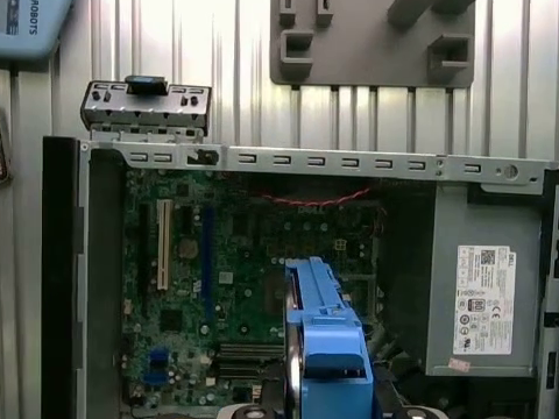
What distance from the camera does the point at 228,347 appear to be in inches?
17.82

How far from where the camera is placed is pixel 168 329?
45.2cm

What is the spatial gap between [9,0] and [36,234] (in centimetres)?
22.1

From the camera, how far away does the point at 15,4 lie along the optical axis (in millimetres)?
427

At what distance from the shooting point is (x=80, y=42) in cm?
46.0

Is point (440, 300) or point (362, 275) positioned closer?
point (440, 300)

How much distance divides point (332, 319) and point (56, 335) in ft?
0.716

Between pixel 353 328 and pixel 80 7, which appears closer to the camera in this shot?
pixel 353 328

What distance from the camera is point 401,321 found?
1.256 feet

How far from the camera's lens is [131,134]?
0.339 meters

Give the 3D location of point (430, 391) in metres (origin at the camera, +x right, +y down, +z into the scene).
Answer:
(0.155, 0.187, 0.464)

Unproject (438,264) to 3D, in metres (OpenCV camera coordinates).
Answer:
(0.111, 0.039, 0.317)

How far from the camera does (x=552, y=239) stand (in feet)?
1.011

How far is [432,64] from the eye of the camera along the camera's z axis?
45.2 cm

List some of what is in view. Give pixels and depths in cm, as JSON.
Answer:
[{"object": "disk", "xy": [324, 359], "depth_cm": 13.4}, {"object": "grey power-supply box", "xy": [481, 297], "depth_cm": 31.9}, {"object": "green motherboard", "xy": [210, 289], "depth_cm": 45.1}]

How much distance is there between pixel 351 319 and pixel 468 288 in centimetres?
19.5

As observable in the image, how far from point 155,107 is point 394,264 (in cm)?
24.0

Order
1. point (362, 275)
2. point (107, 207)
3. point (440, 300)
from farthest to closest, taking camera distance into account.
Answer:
point (362, 275), point (107, 207), point (440, 300)
